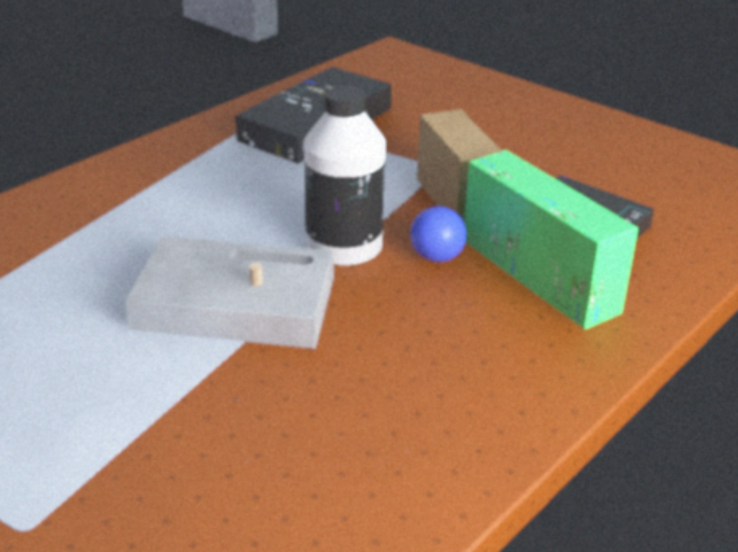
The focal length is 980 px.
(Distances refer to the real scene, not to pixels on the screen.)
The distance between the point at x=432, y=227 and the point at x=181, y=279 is 19 cm.
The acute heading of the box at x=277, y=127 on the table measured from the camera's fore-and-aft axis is 34 deg.
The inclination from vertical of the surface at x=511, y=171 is 90 deg.
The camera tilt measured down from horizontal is 35 deg.
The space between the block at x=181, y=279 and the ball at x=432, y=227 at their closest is 7 cm.
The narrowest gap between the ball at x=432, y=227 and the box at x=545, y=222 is 1 cm.
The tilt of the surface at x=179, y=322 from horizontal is 90 deg.
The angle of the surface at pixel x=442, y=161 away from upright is 0 deg.
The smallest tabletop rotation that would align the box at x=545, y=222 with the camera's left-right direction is 56 deg.
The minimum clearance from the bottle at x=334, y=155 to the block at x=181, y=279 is 2 cm.
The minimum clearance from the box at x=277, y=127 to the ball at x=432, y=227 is 17 cm.
